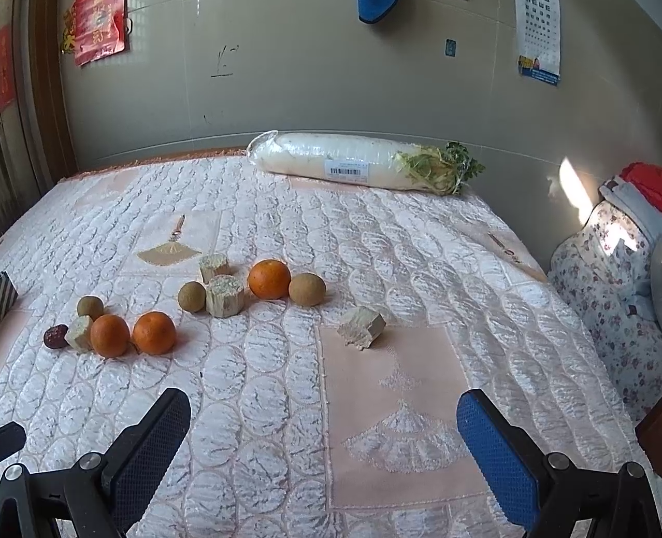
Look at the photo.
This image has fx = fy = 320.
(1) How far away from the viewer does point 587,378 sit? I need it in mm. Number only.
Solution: 192
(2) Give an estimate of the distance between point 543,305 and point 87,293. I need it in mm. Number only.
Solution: 445
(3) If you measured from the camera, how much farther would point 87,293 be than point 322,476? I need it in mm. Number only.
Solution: 103
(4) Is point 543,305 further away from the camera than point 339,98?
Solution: no
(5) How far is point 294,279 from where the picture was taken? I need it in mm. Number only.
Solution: 248
